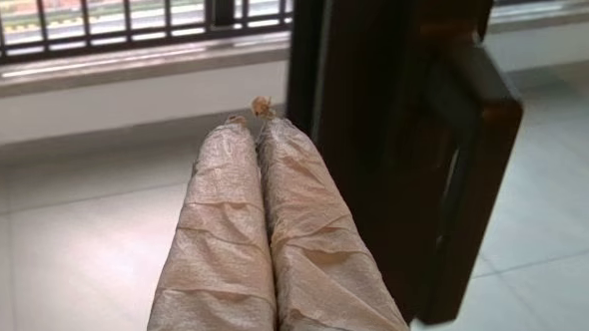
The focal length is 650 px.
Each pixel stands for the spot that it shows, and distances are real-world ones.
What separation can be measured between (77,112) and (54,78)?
0.121 meters

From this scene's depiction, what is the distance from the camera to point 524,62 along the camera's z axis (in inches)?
96.77

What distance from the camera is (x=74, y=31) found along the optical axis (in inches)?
76.89

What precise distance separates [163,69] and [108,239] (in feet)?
1.692

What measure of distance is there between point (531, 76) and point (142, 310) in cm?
165.6

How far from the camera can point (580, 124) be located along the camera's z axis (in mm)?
2279

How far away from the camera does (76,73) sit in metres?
1.762

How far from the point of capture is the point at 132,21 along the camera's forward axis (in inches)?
78.48

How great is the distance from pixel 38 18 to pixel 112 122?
39.7 centimetres

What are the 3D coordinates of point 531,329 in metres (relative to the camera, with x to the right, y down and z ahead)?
(0.541, 0.382, 1.587)

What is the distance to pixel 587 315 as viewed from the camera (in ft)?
5.410

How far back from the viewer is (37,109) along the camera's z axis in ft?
5.728

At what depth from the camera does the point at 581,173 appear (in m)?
2.080

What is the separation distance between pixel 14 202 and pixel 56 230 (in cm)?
17.0

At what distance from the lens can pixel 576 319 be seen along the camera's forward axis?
5.354ft

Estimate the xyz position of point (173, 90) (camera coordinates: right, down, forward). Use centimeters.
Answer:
(-35.9, -22.1, 188.2)

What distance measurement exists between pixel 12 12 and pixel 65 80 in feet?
1.025

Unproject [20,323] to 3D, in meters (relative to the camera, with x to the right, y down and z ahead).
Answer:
(-0.648, 0.376, 1.455)
